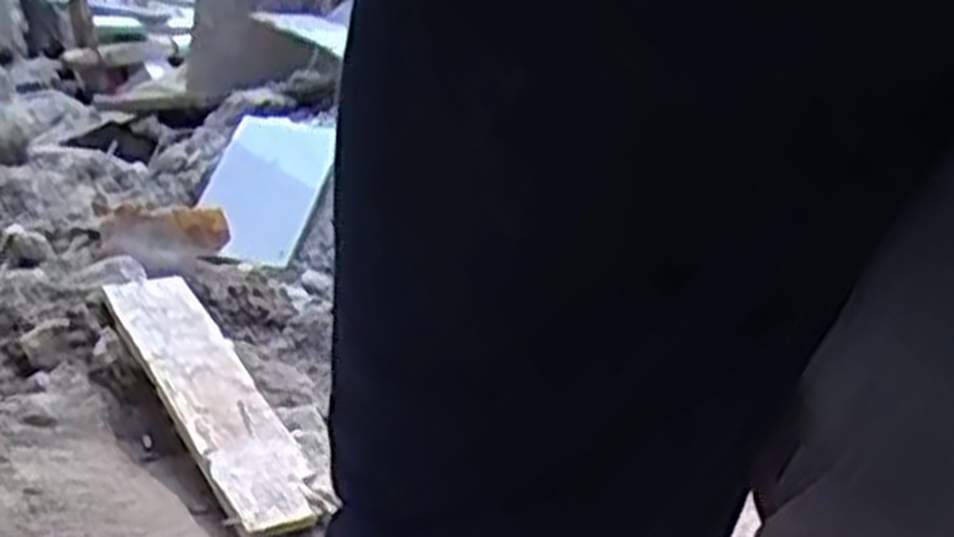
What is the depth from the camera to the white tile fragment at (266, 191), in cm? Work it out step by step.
Opposite edges: (298, 121), (236, 261)
Physical size parallel to the image plane ≈ 14.6 cm
Apparent size = √((298 - 236)² + (261 - 121)²) = 153 px
Focal length ≈ 1210 px
Distance = focal length × physical size / apparent size = 1210 × 14.6 / 153 = 115.5 cm
